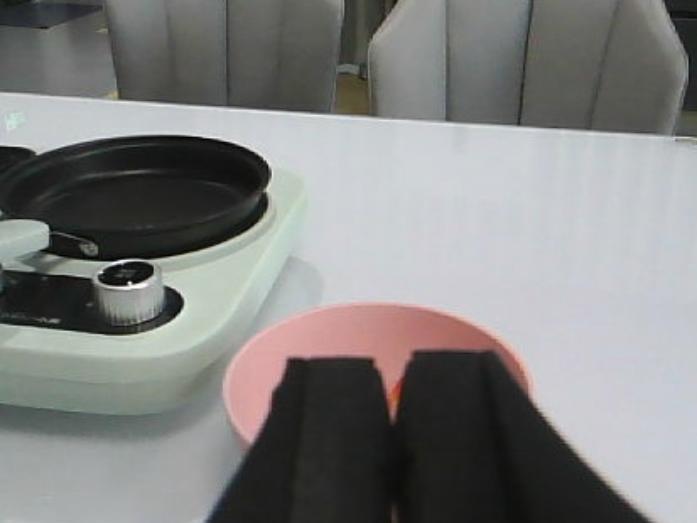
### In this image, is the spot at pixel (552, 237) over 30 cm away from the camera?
Yes

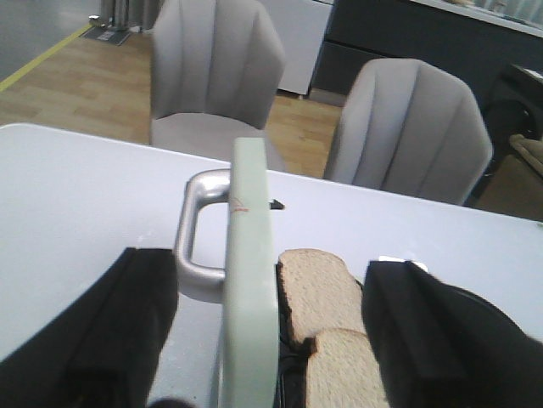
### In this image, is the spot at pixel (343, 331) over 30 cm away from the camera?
Yes

